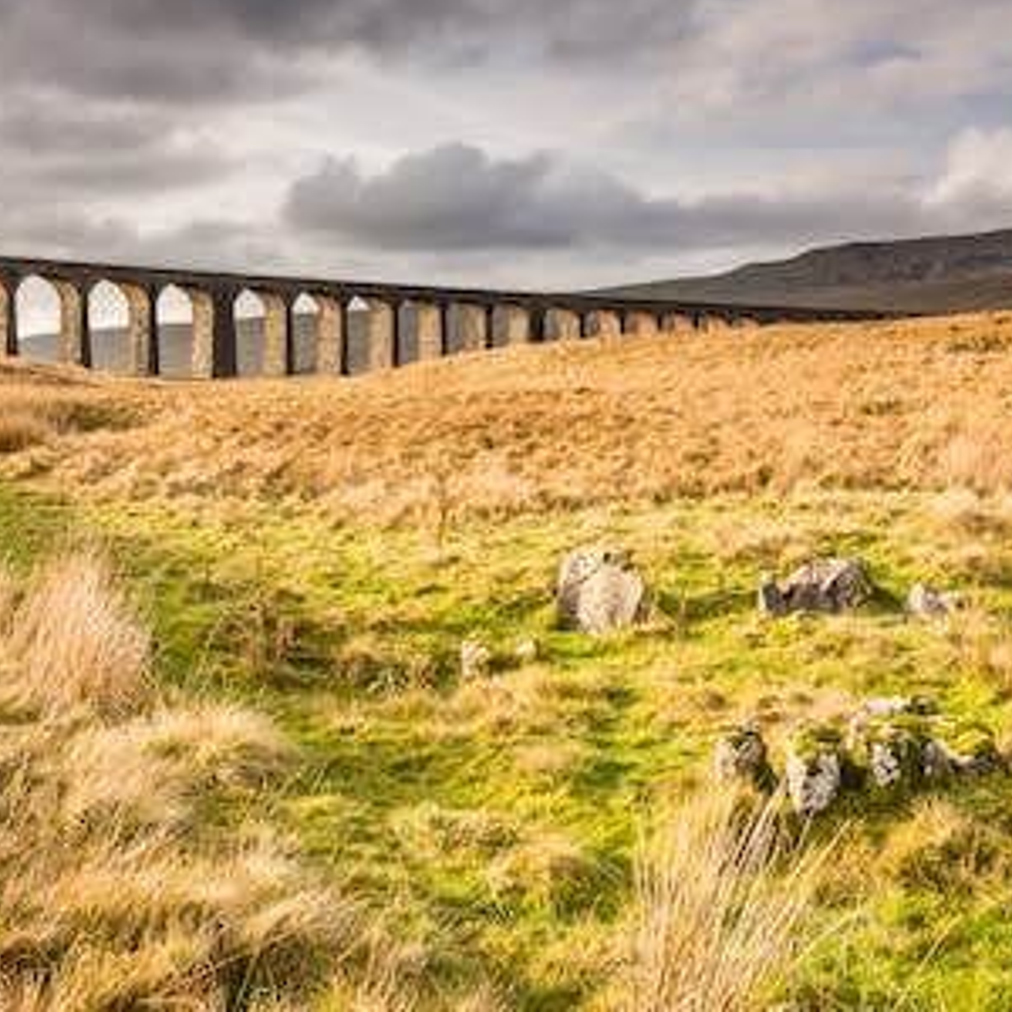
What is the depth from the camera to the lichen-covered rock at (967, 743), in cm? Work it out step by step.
Edges: (923, 756), (1001, 756)
True size across the line of sight: about 37.3 cm
Size in the image = 1001 - 923 = 78 px
Focal length: about 1110 px
Distance = focal length * true size / size in the image = 1110 * 37.3 / 78 = 530.8 cm
